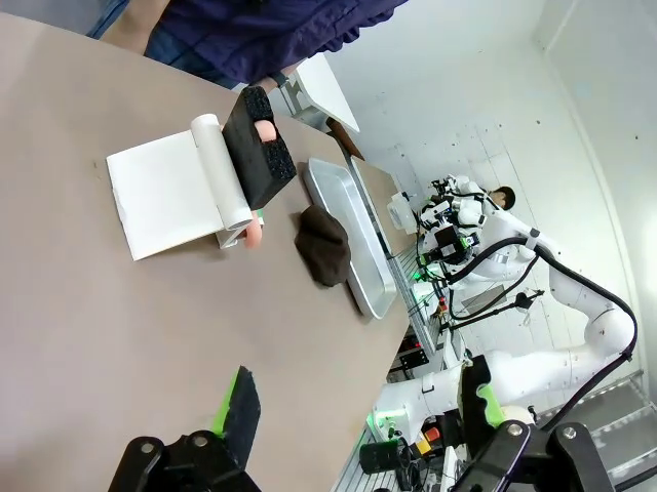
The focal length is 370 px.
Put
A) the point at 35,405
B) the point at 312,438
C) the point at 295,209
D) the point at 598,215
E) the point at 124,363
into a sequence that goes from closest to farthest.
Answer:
the point at 35,405 → the point at 124,363 → the point at 312,438 → the point at 295,209 → the point at 598,215

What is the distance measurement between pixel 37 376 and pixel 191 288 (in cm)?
18.1

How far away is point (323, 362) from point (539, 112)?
3951 millimetres

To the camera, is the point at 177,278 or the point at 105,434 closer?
the point at 105,434

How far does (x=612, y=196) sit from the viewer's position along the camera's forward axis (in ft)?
10.023

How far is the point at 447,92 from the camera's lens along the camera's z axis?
3.601 m

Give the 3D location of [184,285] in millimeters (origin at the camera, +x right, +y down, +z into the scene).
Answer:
(-130, 30, 338)

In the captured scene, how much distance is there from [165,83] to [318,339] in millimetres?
409

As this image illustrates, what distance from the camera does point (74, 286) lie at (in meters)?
0.231

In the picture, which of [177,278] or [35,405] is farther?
[177,278]

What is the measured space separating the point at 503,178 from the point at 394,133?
1.257 m

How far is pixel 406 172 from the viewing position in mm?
3832

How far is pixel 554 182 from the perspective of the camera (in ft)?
10.680

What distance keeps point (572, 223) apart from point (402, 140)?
2.017m

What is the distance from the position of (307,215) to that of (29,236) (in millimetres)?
435

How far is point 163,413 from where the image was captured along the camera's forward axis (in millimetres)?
259

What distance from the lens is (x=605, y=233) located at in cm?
310.3

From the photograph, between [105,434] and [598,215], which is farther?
[598,215]

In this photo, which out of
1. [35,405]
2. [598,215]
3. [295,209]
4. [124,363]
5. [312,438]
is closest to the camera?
[35,405]

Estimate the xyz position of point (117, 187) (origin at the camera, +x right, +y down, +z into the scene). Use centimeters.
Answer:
(-18.1, -6.0, 29.5)

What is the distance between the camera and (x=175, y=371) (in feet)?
0.948

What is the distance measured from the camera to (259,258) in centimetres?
47.1

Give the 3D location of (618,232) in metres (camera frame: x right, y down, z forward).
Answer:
(3.136, -0.230, 3.031)
